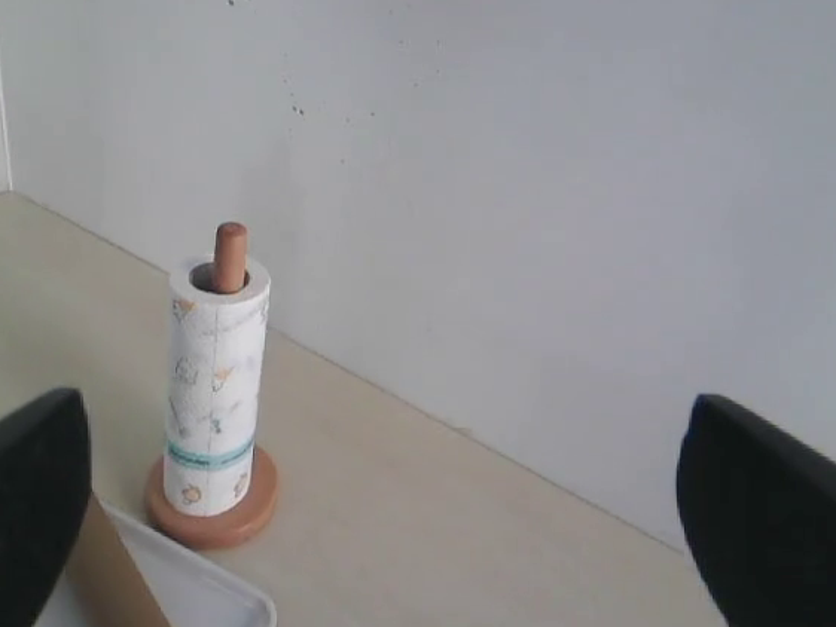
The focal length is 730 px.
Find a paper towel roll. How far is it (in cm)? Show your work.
Pixel: (217, 330)
Opposite edges: (169, 385), (257, 388)
Apparent span = √((257 − 169)² + (388 − 385)²) = 88 px
Real span ≈ 7.4 cm
Depth = focal length × real span / apparent span = 730 × 7.4 / 88 = 61.4 cm
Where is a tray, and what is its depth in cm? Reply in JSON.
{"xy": [206, 600], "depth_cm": 65.2}
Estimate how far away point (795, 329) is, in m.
0.627
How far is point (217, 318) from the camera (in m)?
0.583
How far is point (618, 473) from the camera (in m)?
0.783
